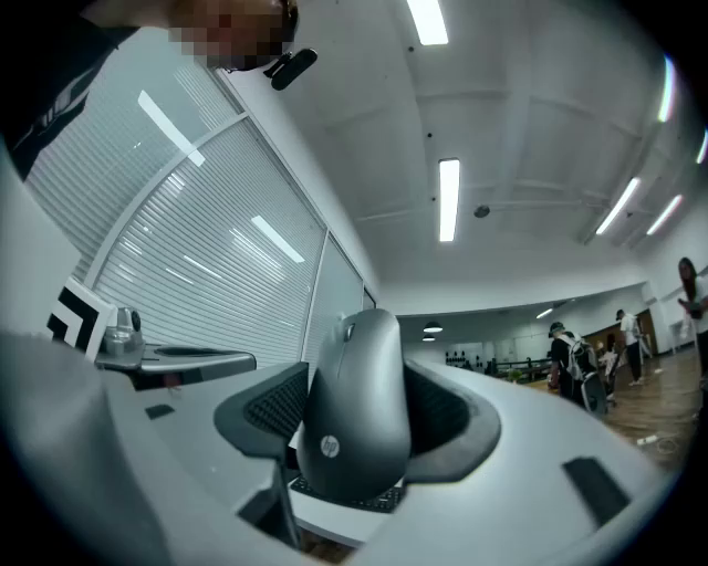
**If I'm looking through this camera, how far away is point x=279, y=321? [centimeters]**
91 cm

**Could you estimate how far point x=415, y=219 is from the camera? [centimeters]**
273 cm

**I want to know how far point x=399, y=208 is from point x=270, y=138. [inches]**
87 in

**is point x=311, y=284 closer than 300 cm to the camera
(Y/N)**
Y

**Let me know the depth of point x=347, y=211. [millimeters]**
2044 mm

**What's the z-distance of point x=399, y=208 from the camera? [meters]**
2.57 m

